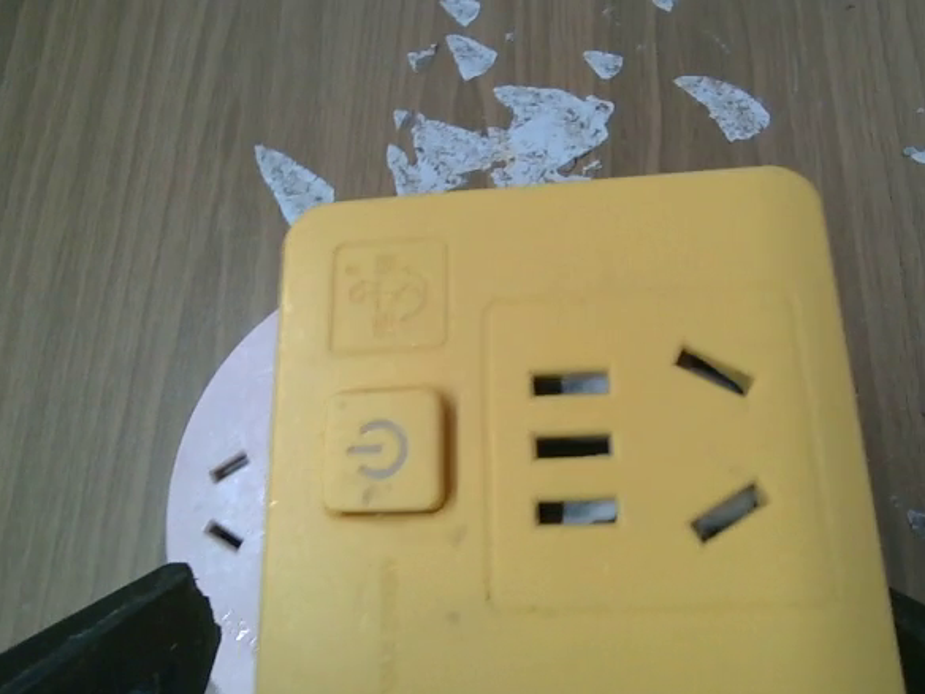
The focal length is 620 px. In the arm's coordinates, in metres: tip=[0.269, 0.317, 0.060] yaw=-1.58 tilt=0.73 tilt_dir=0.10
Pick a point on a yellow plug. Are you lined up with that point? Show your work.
Yellow plug: at (574, 477)
Where the gripper would land if it went straight down: (499, 595)
Offset right in the image ≈ 0.011 m
Offset up in the image ≈ 0.013 m
Image right, in the arm's axes = (cos(yaw), sin(yaw)) = (cos(-1.58), sin(-1.58)) = (-0.009, -1.000)
Image up, in the arm's axes = (-sin(yaw), cos(yaw)) = (1.000, -0.009)
Move = offset right × image right + offset up × image up = 0.011 × (-0.009, -1.000) + 0.013 × (1.000, -0.009) = (0.013, -0.011) m
New position = tip + move = (0.269, 0.317) + (0.013, -0.011) = (0.282, 0.306) m
Distance to move = √(0.013² + (-0.011)²) = 0.017 m
Lined up (within 0.02 m)? 0.017 < 0.02, so yes
